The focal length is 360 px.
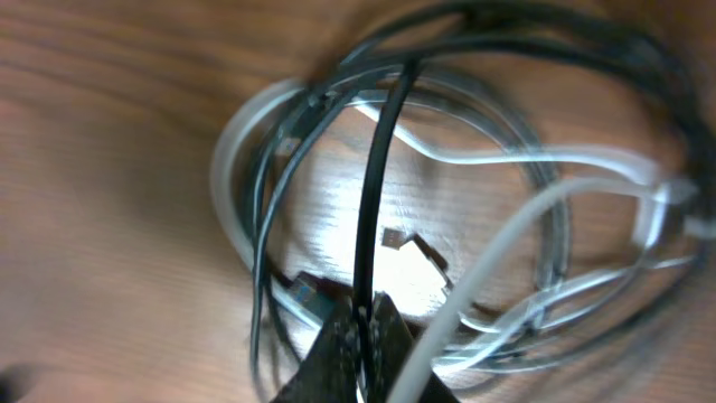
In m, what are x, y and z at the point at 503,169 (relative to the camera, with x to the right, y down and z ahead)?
(0.069, -0.014, 0.167)

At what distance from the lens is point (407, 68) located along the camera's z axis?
6.20 inches

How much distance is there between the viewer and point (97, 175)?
0.213m

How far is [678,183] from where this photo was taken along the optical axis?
155mm

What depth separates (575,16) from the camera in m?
0.143

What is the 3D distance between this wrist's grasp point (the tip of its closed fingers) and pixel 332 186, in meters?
0.101

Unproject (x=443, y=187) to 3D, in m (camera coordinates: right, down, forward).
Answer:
(0.043, -0.006, 0.176)

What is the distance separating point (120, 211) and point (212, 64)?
0.110 metres

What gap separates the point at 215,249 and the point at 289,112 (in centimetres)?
9.5

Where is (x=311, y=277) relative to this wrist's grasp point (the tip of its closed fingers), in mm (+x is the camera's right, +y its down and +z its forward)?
(-24, 9, 113)

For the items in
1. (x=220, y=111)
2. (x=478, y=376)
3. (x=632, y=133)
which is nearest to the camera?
(x=632, y=133)

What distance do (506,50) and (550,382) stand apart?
0.576ft

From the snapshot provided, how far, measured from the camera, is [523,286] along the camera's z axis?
0.600ft

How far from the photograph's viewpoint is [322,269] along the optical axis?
8.03 inches

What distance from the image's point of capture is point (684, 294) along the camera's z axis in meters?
0.170

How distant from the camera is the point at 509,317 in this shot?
190 mm

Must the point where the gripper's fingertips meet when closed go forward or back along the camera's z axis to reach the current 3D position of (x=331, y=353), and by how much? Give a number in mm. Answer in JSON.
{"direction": "back", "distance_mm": 30}

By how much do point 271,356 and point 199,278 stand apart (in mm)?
68

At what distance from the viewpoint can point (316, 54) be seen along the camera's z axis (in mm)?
167

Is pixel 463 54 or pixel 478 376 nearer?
pixel 463 54

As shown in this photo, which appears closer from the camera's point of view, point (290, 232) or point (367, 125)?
point (367, 125)

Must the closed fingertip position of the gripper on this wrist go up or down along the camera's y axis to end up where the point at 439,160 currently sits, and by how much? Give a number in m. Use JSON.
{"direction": "up", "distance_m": 0.053}

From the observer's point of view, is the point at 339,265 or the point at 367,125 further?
the point at 339,265

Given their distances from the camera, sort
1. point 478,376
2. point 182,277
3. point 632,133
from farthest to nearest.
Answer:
point 182,277 > point 478,376 > point 632,133

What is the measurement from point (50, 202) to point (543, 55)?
287 mm

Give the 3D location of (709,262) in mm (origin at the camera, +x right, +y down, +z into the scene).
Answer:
(161, 28, 163)

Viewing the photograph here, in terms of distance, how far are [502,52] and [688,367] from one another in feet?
0.602
